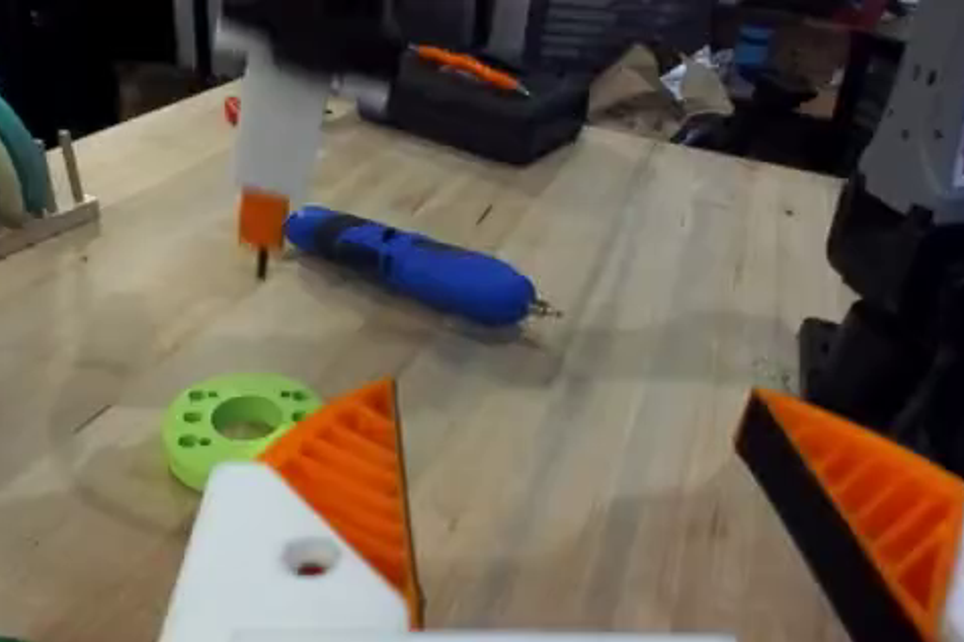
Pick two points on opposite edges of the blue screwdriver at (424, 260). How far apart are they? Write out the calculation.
Physical size ≈ 4.4 cm
Endpoints: (412, 296), (432, 239)
Size in the image = √((432 - 412)² + (296 - 239)²) = 60 px
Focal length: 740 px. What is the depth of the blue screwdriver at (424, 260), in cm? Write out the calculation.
Depth = focal length × physical size / size in the image = 740 × 4.4 / 60 = 54.3 cm
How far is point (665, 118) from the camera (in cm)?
137.3
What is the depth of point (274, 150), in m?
0.289
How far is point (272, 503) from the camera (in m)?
0.145
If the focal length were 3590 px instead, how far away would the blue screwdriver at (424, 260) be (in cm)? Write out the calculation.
Depth = focal length × physical size / size in the image = 3590 × 4.4 / 60 = 263.3 cm
